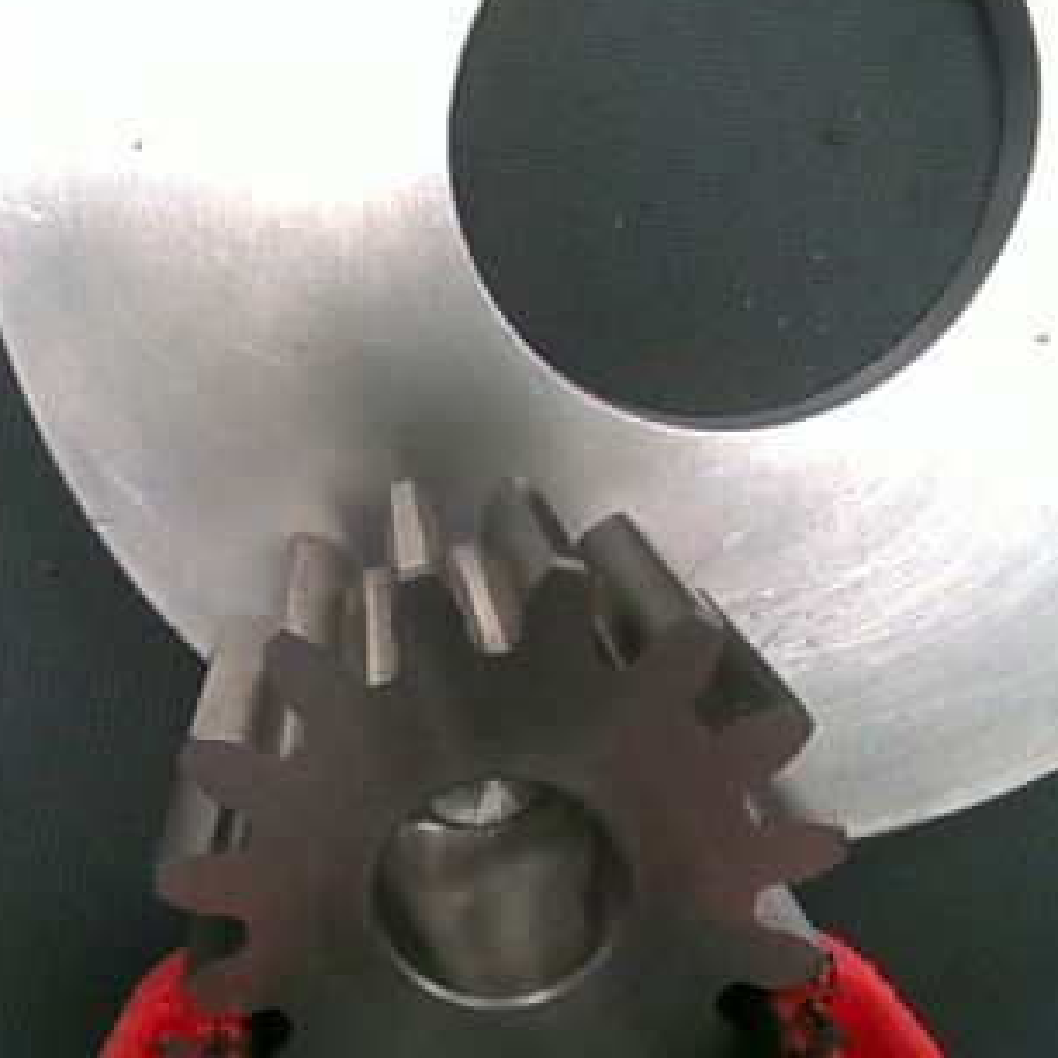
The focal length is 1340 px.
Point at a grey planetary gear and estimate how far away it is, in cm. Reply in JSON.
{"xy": [475, 841], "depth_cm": 9.4}
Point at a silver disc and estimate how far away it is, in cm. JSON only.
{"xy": [990, 548], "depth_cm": 12.3}
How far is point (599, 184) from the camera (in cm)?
11.9
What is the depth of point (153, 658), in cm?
13.5
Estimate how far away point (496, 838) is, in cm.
9.4
